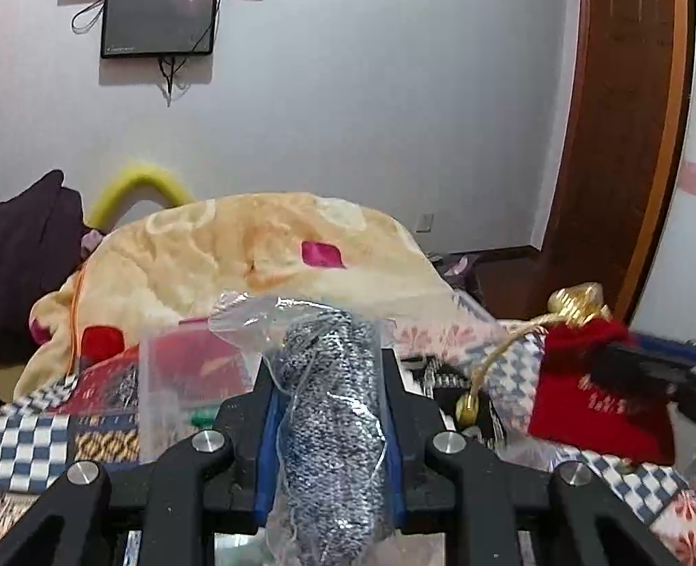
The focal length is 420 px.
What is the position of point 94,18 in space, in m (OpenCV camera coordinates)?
(-0.877, -0.907, 1.041)

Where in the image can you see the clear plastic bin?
[187,383]

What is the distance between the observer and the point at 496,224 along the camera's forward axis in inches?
89.72

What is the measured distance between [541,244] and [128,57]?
241.6 cm

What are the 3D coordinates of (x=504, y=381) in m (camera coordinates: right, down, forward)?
(0.147, 0.093, 0.367)

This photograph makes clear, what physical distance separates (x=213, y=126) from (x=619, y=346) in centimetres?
153.8

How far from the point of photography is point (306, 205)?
899 mm

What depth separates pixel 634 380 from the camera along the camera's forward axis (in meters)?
0.138

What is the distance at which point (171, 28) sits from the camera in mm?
1127

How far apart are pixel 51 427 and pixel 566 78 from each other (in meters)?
2.620

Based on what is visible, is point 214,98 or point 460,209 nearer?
point 214,98

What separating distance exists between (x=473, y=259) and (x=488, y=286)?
1.485 feet

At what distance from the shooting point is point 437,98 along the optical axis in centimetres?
175.4

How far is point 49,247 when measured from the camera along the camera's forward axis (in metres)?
0.671

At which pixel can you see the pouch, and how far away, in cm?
(597, 403), 15.3 cm

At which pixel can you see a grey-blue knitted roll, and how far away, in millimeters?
(334, 444), 93 millimeters

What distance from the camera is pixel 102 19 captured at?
101.6 cm

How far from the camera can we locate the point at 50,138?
116.7 cm

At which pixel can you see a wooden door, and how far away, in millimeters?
[624, 123], 1700 millimeters

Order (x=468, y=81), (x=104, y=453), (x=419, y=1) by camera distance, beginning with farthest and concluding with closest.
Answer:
(x=468, y=81) > (x=419, y=1) > (x=104, y=453)

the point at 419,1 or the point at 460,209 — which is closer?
the point at 419,1
